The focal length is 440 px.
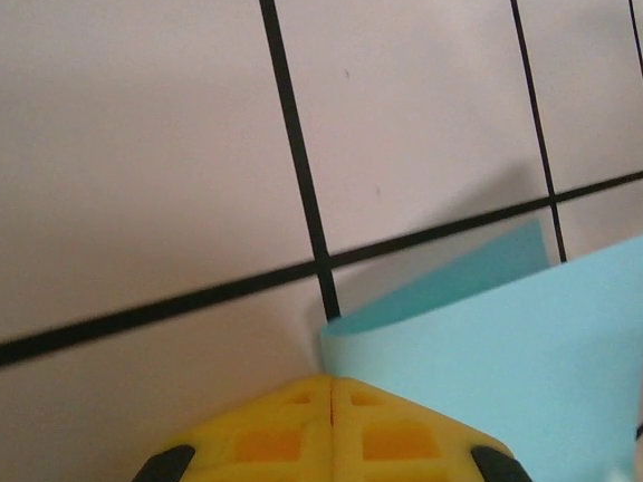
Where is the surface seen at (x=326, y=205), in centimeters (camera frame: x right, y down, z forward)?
(0.1, -0.8, 10.1)

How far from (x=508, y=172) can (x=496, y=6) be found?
5.6cm

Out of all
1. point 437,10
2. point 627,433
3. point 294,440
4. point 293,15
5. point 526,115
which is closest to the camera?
point 294,440

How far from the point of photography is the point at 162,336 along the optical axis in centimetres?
8.0

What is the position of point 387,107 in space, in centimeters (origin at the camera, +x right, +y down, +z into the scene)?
(1.7, -3.5, 11.4)

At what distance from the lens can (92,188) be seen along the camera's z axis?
0.075m

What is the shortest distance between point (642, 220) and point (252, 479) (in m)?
0.207

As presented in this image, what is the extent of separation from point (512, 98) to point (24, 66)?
136 millimetres

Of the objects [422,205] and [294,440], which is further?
[422,205]

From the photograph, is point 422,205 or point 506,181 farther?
point 506,181

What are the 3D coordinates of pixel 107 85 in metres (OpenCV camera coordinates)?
(-0.038, -0.028, 0.078)

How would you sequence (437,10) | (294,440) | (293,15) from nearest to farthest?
(294,440), (293,15), (437,10)

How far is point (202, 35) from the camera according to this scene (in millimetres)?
88

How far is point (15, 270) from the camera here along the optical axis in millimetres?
68

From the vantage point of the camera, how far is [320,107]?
0.337ft

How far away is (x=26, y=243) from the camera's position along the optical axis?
0.227 feet

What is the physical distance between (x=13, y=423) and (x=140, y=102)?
57mm

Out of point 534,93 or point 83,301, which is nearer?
point 83,301

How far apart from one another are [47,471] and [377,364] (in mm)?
67

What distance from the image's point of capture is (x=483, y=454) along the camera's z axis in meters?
0.063

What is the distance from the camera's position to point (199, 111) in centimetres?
8.6

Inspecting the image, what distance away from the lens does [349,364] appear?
100mm

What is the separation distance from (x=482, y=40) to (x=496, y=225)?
0.059 m
